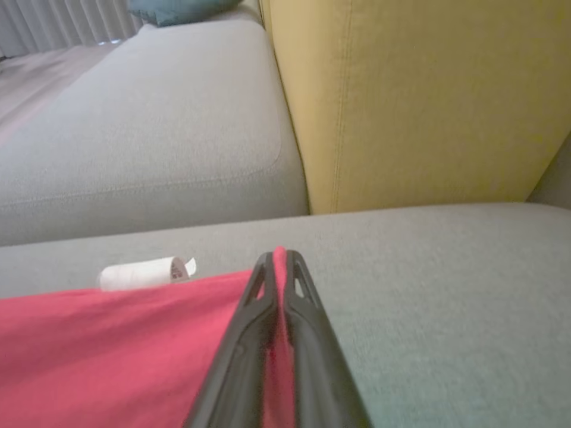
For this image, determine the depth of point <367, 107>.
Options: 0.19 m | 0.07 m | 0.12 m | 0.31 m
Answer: 0.31 m
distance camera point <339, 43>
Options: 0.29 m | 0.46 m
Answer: 0.29 m
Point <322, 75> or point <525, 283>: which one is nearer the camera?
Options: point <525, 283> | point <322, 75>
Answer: point <525, 283>
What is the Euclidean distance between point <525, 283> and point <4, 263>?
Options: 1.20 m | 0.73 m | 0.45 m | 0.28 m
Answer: 0.45 m
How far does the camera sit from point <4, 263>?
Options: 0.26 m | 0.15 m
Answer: 0.26 m
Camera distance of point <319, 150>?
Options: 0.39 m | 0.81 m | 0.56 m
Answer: 0.39 m
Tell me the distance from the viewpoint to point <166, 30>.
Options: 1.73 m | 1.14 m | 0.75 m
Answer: 1.14 m
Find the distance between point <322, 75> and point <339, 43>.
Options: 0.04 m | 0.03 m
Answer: 0.04 m
